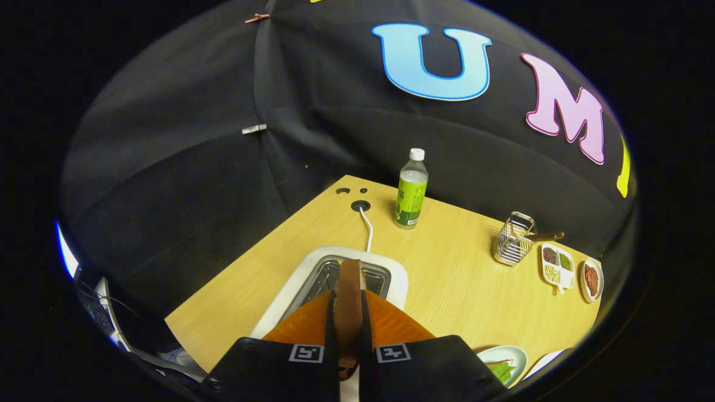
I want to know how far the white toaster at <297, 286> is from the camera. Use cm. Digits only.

17.1

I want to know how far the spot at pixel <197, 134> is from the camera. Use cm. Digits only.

45.4

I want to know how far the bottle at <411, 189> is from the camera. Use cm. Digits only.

40.0

